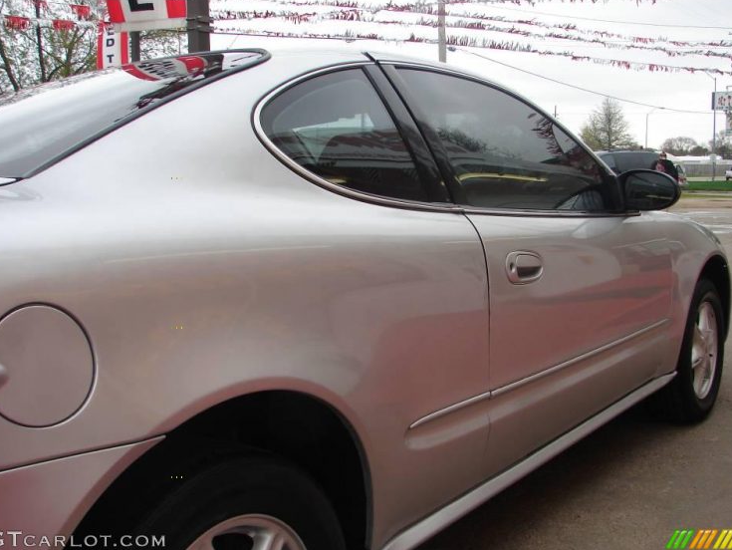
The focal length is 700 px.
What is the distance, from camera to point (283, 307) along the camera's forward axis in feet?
4.77

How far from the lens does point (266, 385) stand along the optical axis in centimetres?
140

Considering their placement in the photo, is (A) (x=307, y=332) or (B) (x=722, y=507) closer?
(A) (x=307, y=332)

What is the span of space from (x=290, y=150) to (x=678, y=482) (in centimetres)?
222

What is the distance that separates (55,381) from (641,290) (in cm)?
238

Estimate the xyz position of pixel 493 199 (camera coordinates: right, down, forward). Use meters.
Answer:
(0.41, -0.24, 2.24)

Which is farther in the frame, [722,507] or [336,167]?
[722,507]

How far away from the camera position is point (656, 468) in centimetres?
304

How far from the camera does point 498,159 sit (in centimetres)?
239

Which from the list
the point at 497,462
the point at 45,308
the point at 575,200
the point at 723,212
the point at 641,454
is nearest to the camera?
the point at 45,308

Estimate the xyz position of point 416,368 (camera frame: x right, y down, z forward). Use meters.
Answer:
(0.13, 0.24, 1.76)

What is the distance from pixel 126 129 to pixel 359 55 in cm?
85

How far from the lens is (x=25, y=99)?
2026mm

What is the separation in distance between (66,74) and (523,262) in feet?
57.7

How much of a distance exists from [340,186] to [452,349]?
0.52m

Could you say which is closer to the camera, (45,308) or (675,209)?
(45,308)

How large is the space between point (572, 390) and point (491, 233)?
0.73 m

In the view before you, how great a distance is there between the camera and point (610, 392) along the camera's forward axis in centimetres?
276

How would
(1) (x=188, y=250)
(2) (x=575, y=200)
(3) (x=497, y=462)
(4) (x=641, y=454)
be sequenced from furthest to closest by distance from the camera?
(4) (x=641, y=454) → (2) (x=575, y=200) → (3) (x=497, y=462) → (1) (x=188, y=250)

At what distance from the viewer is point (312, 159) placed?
1.78 meters

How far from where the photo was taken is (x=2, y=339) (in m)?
1.07

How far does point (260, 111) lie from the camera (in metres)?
1.72

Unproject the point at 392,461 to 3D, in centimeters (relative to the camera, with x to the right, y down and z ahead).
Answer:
(7, 46, 172)
